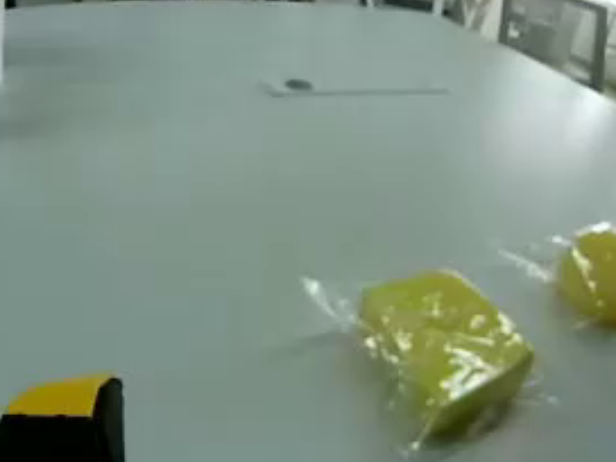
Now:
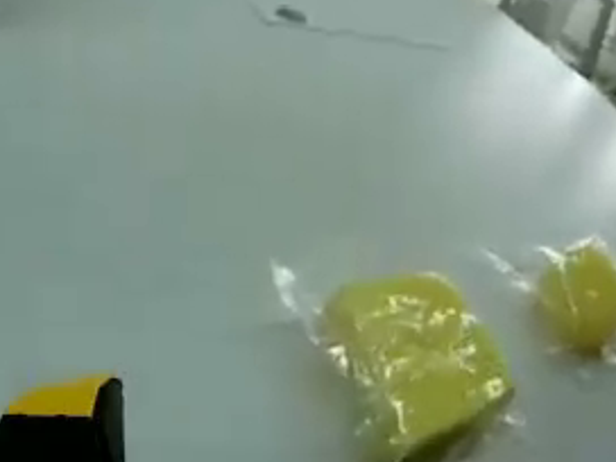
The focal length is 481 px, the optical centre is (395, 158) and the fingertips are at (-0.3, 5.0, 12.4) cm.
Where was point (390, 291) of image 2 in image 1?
[408, 289]
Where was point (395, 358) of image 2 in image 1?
[418, 342]
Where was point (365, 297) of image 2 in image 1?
[387, 296]
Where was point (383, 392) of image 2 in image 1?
[409, 370]
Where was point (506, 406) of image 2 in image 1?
[531, 378]
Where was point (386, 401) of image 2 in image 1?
[412, 378]
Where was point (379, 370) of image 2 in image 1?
[404, 352]
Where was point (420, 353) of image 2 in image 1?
[440, 335]
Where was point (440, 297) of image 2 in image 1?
[455, 289]
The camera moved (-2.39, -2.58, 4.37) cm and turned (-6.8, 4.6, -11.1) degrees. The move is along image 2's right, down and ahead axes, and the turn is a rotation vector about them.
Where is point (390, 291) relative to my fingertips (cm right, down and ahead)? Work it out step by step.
In image 1: (408, 289)
Lens distortion: small
With the camera's turn undone = (408, 289) rotated by (6.8, -4.6, 11.1) degrees = (350, 226)
Parallax in y = 226 − 291 = -65 px
Pixels from centre = 226 − 158 = 68 px
Depth = (focal length × move down − pixels from centre × move ahead) ÷ parallax = (481 × (-2.58) − 68 × 4.37) ÷ (-65) = (-1240.98 − 297.16) ÷ (-65) = -1538.14 ÷ (-65) = 23.7 cm
Right of the camera ≈ -0.3 cm
Down from the camera ≈ 6.7 cm
Offset = (right, down, depth) − fingertips = (-0.3, 6.7, 23.7) − (-0.3, 5.0, 12.4) = (0.0, 1.7, 11.3) cm
Is that point where the fingertips would close? no
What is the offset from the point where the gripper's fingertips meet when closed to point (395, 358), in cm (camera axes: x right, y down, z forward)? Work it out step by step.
In image 1: (418, 342)
Lens distortion: large, but it has little effect on this depth
With the camera's turn undone = (418, 342) rotated by (6.8, -4.6, 11.1) degrees = (350, 277)
Parallax in y = 277 − 358 = -81 px
Pixels from centre = 277 − 158 = 119 px
Depth = (focal length × move down − pixels from centre × move ahead) ÷ parallax = (481 × (-2.58) − 119 × 4.37) ÷ (-81) = (-1240.98 − 520.03) ÷ (-81) = -1761.01 ÷ (-81) = 21.7 cm
Right of the camera ≈ 0.0 cm
Down from the camera ≈ 9.6 cm
Offset = (right, down, depth) − fingertips = (0.0, 9.6, 21.7) − (-0.3, 5.0, 12.4) = (0.3, 4.6, 9.3) cm
Is that point where the fingertips would close? no
